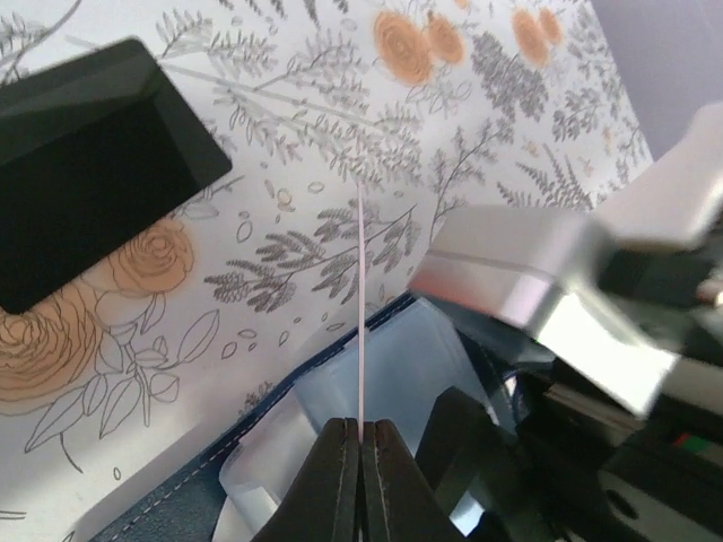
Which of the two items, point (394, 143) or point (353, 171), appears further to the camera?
point (394, 143)

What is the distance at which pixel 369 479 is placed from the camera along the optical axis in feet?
0.226

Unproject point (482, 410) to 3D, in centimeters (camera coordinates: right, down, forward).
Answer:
(3.6, 4.2, 14.8)

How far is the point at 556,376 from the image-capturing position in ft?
0.483

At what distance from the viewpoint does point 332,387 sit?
0.161 meters

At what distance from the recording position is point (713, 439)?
106 millimetres

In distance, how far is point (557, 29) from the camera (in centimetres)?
38.4

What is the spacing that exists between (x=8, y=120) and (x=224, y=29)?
0.086 m

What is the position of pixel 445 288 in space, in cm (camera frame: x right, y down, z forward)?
(1.7, 0.3, 9.8)

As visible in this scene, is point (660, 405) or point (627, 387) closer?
point (627, 387)

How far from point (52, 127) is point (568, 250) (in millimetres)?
144

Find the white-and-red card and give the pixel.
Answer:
(362, 282)

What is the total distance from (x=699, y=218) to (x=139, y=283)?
0.461 ft

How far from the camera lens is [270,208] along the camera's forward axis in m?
0.183

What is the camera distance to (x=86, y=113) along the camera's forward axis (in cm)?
14.7

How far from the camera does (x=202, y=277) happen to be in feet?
0.529

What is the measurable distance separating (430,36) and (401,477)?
26.2cm

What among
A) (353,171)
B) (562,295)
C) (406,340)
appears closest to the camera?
(562,295)
